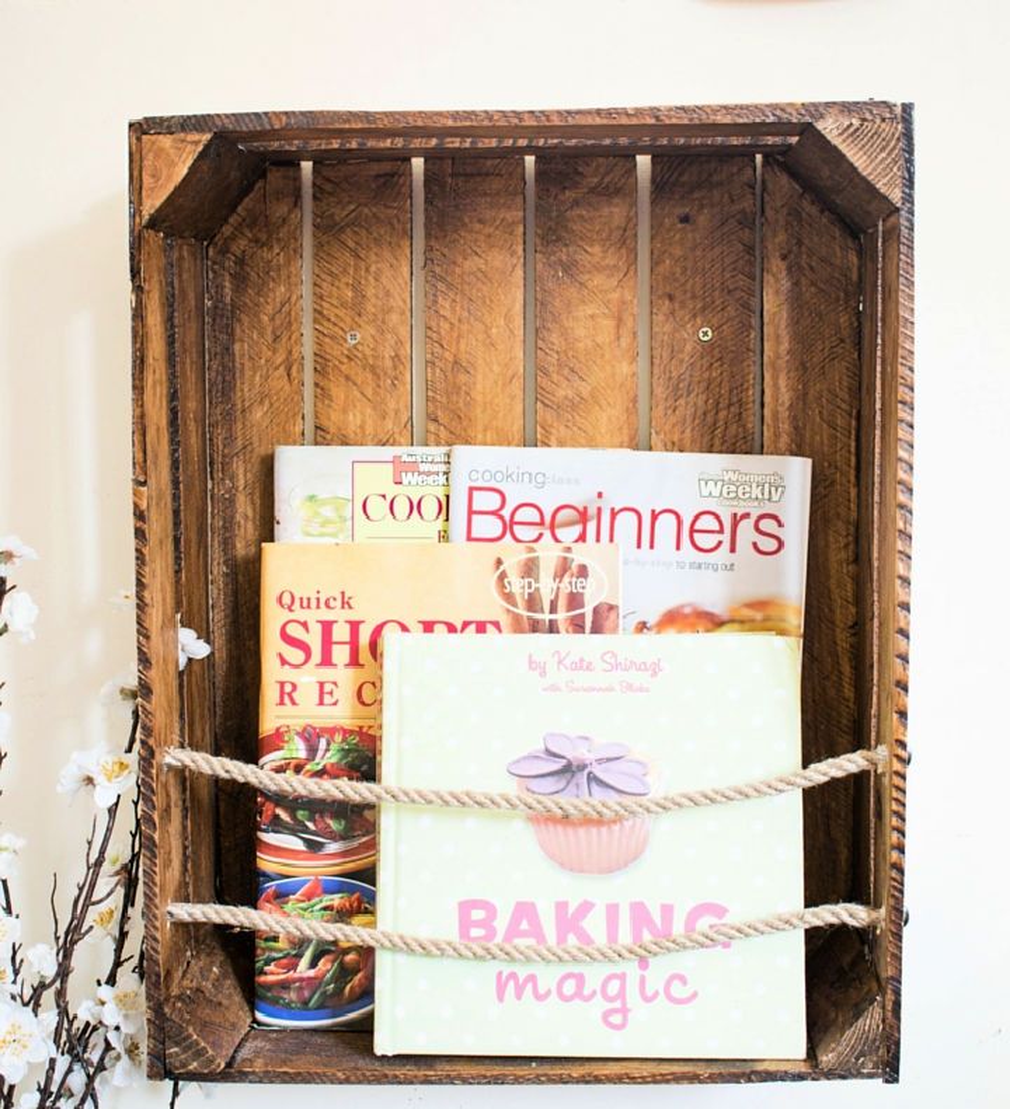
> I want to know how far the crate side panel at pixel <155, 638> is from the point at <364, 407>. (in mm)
Roughly 180 mm.
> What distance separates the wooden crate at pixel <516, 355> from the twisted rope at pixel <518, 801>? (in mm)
Estimated: 251 mm.
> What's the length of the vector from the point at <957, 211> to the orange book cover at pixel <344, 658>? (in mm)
Around 420 mm.
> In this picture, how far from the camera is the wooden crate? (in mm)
Roughly 887 mm from the viewpoint.
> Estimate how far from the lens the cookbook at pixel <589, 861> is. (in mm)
The depth is 816 mm.
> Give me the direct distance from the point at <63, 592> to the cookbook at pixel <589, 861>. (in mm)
Looks like 341 mm.
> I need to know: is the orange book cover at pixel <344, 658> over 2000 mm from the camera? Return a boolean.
false
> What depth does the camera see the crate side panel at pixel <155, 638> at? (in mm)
Close to 807 mm.
